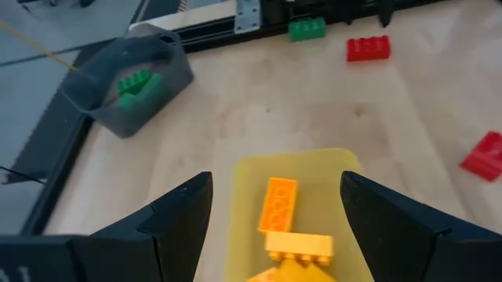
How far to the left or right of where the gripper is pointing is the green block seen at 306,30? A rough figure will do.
right: 8 cm
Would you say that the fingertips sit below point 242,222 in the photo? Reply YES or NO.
NO
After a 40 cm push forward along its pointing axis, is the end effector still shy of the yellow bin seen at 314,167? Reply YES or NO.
NO
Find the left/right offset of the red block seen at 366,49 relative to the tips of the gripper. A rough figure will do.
right: 16 cm
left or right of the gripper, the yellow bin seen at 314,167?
right
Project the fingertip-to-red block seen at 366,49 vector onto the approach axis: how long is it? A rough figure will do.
around 31 cm
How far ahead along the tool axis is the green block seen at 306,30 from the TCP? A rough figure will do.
around 39 cm
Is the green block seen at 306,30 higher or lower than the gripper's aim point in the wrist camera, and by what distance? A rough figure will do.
up: 9 cm
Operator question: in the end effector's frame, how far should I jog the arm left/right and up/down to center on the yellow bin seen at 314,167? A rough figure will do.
right: 6 cm / down: 6 cm
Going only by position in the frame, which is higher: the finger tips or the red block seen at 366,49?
the red block seen at 366,49
